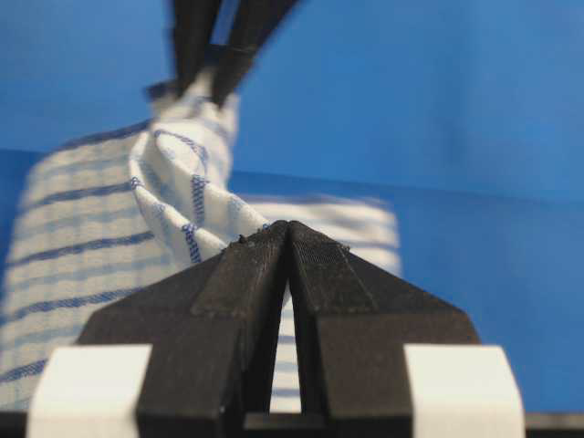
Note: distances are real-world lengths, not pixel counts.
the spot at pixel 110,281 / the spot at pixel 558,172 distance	261 mm
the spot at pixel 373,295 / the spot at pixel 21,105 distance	285 mm
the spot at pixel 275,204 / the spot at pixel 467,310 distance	112 mm
